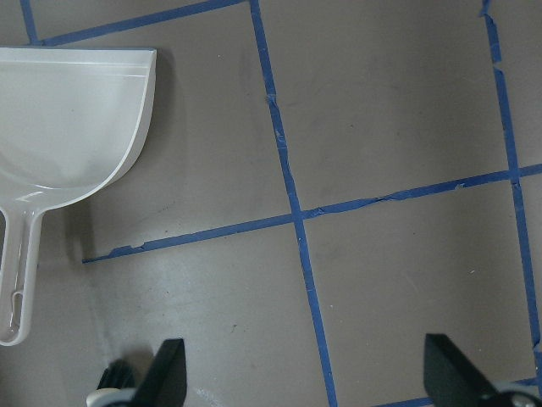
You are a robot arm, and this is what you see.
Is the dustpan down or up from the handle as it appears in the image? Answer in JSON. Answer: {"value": "up"}
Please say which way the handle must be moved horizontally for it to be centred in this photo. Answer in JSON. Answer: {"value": "right"}
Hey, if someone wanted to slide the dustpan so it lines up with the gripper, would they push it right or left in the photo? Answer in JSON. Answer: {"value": "right"}
